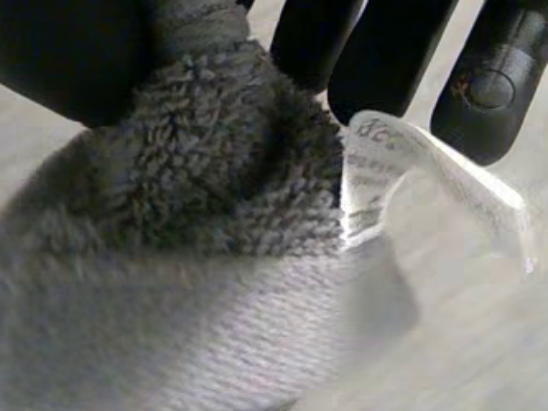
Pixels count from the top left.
If you measured straight from pixel [494, 327] to pixel [32, 119] with a ruler, what would you get? Tell me briefly.
About 16.3 inches.
If you measured straight from pixel [448, 387] to pixel [395, 403] with a ruler, what would you get? Tell me briefly.
About 1.8 inches.
If you measured straight from pixel [433, 395] to pixel [453, 380] with a ruler, what would you get? Tell me briefly.
About 0.8 inches.
What's the distance to pixel [395, 403] from the camera position? Answer in a sentence.
It's roughly 21.2 inches from the lens.
Under 10 inches from the camera, pixel [433, 395]? True or false?
false
Where along the depth axis is pixel [453, 380], counting from the camera? Answer in a sentence.
I'd say 21.3 inches.
How far off is pixel [389, 393] from whoever took this picture? Tell me briefly.
Estimated at 21.2 inches.
Pixel [448, 387] — depth? Tell me briefly.
Maybe 21.3 inches.
